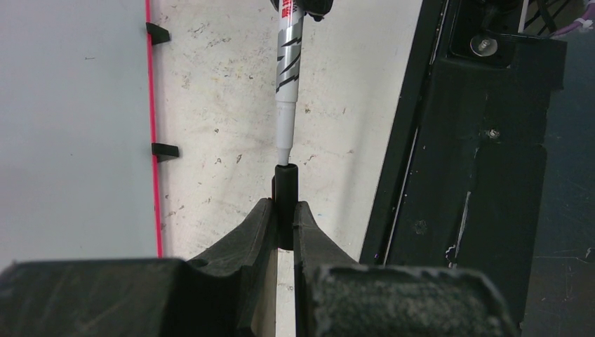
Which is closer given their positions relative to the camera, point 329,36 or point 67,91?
point 67,91

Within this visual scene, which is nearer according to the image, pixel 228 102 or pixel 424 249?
pixel 424 249

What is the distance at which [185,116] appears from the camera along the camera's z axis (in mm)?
364

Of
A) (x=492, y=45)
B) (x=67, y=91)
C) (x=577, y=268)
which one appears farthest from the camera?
(x=492, y=45)

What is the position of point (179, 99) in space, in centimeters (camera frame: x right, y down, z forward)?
(-14.2, -8.9, 37.0)

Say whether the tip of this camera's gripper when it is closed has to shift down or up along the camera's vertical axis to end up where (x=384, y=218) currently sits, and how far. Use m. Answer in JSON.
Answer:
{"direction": "down", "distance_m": 0.032}

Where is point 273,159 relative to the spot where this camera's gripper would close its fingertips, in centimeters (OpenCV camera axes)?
(-1.9, -3.1, 19.3)

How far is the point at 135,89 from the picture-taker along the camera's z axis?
0.33 meters

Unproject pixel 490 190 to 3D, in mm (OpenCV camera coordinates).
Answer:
(203, 19, 314)

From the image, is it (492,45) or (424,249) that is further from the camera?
(492,45)

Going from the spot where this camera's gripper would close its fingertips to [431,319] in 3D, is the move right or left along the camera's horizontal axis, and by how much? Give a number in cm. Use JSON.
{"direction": "right", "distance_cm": 1.9}

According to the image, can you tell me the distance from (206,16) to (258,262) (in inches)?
15.97

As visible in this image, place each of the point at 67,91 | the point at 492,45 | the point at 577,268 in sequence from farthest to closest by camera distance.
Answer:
1. the point at 492,45
2. the point at 577,268
3. the point at 67,91

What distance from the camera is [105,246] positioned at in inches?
10.48

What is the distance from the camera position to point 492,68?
34.5cm

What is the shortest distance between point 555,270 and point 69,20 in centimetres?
53.0

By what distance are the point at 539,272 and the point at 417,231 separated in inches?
4.75

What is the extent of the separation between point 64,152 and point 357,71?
12.09 inches

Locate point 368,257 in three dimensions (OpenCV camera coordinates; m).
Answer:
(0.074, 0.087, 0.312)

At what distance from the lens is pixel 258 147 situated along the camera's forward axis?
34.8cm

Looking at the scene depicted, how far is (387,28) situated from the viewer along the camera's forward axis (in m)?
0.37

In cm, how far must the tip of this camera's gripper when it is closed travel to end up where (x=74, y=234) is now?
20.5

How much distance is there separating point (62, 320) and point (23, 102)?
0.29 meters

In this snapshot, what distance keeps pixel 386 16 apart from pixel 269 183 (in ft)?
0.83

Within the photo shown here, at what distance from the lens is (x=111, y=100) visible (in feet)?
1.00

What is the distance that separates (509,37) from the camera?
349 mm

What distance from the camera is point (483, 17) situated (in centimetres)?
35.8
